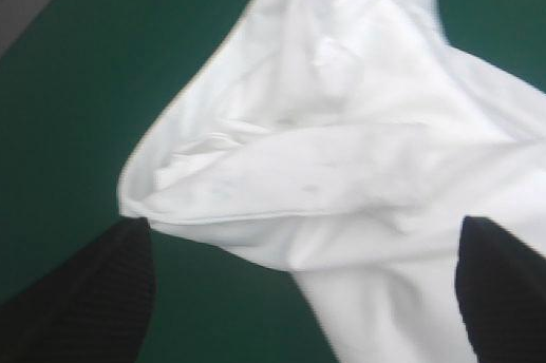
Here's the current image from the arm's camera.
side-to-side offset of the T-shirt at (360, 173) from fingertips
I need it in centimeters. A rough figure will do. Answer in a sentence. Answer: That's 3 centimeters right.
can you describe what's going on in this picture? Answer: a rumpled piece of white fabric is lying on a dark green surface, with folds running across it. two dark gripper fingers show at the lower left and right, spread apart. the picture is a bit hazy and soft.
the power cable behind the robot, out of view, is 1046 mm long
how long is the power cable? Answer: 1046 mm
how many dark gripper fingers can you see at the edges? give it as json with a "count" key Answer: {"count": 2}
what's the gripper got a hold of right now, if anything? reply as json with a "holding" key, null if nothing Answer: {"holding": null}
